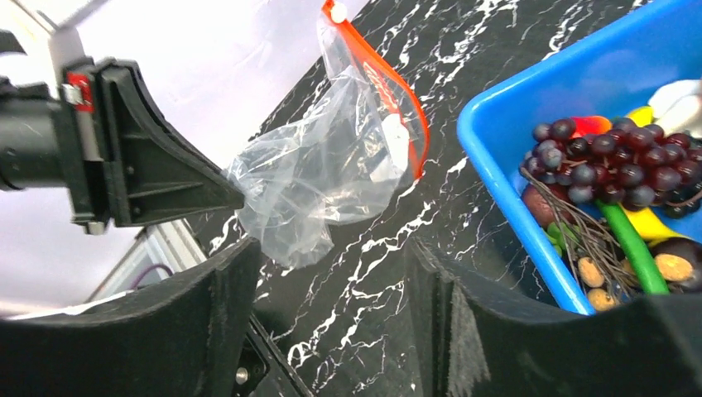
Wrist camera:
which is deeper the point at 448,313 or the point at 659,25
point at 659,25
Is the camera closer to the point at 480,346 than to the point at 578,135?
yep
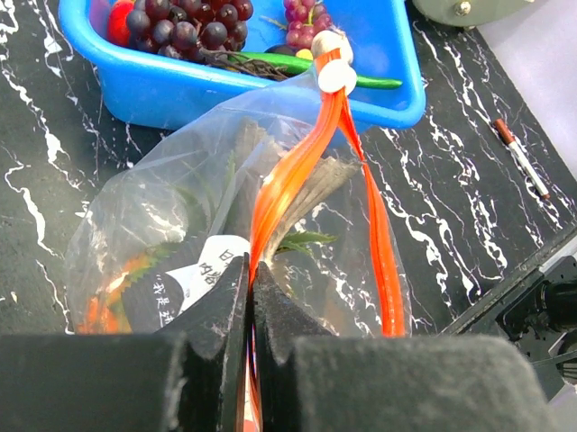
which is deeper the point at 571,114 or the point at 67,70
point at 571,114
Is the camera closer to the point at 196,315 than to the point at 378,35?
yep
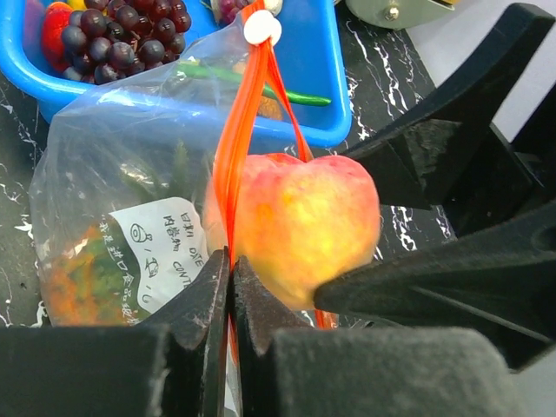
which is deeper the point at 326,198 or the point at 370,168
point at 370,168
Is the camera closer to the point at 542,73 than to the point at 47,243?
nope
